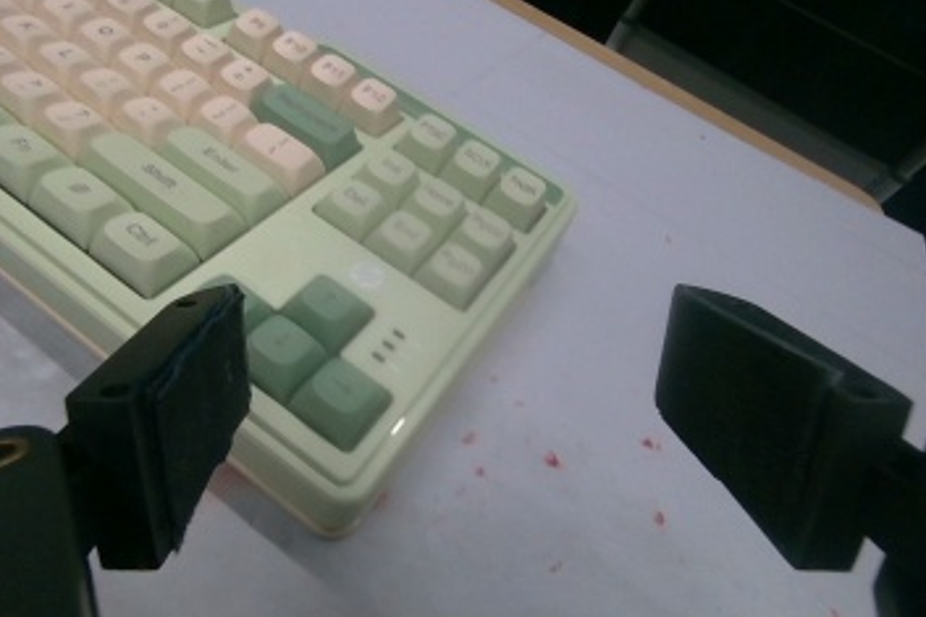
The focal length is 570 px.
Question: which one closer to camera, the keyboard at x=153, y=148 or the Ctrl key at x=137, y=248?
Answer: The Ctrl key.

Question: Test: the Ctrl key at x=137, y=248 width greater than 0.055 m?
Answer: No.

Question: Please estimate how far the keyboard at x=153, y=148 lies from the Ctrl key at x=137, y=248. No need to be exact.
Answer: 0.05 m.

